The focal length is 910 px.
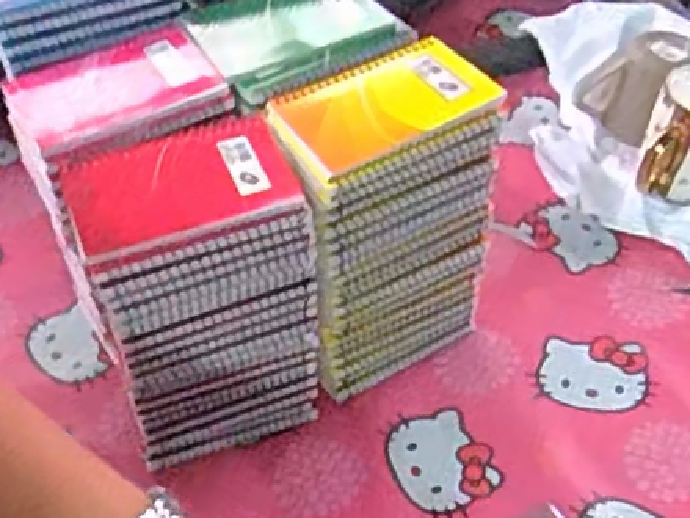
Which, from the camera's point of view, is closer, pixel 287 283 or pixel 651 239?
pixel 287 283

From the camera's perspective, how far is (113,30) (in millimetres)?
657

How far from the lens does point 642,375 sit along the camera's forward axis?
2.337 ft

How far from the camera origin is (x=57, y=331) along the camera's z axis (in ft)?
2.413

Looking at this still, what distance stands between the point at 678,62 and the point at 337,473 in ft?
1.579

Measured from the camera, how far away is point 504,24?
103.6 cm

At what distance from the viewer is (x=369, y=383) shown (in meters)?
0.711

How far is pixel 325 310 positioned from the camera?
2.084ft

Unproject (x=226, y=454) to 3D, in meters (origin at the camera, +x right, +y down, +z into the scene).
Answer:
(-0.088, 0.145, 0.666)

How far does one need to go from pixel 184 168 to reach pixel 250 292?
8.6 centimetres

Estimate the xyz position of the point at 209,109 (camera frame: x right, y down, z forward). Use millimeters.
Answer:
(-91, -99, 616)

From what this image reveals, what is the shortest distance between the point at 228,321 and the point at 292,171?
10.4cm

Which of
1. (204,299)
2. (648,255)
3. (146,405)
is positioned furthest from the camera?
(648,255)

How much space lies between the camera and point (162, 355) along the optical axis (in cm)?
57.8

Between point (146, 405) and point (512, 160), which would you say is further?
point (512, 160)

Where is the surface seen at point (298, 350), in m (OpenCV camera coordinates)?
(-0.033, 0.064, 0.632)

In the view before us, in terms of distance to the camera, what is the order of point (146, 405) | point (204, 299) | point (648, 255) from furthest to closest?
point (648, 255), point (146, 405), point (204, 299)

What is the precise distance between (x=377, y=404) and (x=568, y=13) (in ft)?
1.711

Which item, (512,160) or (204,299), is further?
(512,160)

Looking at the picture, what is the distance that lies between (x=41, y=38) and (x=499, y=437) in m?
0.435

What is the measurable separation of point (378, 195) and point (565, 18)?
1.677ft

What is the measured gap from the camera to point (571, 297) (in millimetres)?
765

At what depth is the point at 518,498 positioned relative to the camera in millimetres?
642
